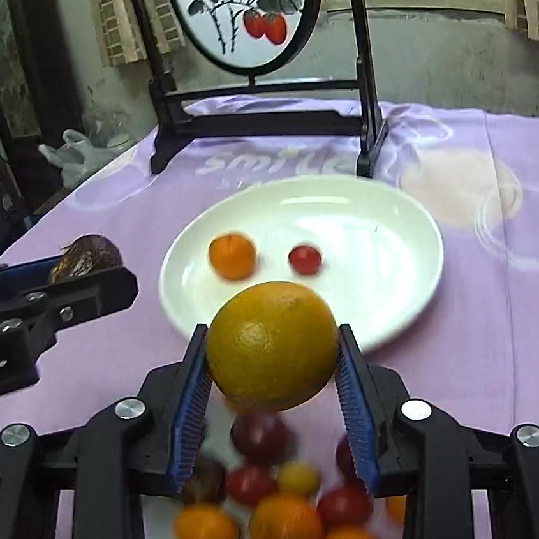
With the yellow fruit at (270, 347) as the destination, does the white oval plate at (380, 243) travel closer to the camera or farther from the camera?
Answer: closer
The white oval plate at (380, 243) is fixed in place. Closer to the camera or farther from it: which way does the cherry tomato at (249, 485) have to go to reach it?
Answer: farther
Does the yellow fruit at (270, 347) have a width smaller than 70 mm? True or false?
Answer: true
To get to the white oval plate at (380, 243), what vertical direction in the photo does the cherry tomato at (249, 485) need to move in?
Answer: up
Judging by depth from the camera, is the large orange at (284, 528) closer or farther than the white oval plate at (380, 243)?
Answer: closer
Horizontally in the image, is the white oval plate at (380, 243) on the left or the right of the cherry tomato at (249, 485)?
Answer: right
